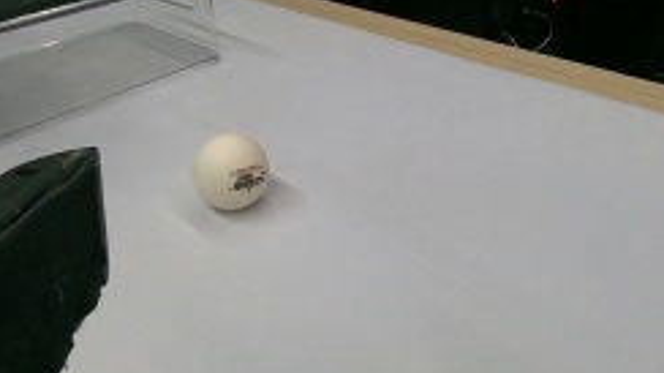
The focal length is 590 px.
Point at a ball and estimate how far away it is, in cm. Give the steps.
Location: (229, 170)
Edges: (231, 132), (231, 211)
Span in the image = 211 - 132 = 79 px
Actual span ~ 4.0 cm
Depth = focal length * actual span / span in the image = 590 * 4.0 / 79 = 29.9 cm
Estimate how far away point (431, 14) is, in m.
1.670
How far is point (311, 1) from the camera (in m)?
0.657
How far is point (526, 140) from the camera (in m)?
0.363
